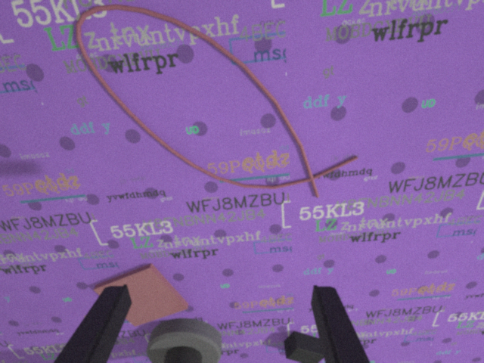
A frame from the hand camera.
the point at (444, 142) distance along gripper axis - 134 mm
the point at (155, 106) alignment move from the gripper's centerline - left by 56 mm, up by 46 mm
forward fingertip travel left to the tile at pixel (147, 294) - 128 mm
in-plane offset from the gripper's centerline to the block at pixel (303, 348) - right by 80 mm, down by 235 mm
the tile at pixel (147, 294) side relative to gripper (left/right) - left
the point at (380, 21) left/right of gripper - right
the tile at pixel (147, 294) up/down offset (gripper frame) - down by 153 mm
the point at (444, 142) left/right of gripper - right
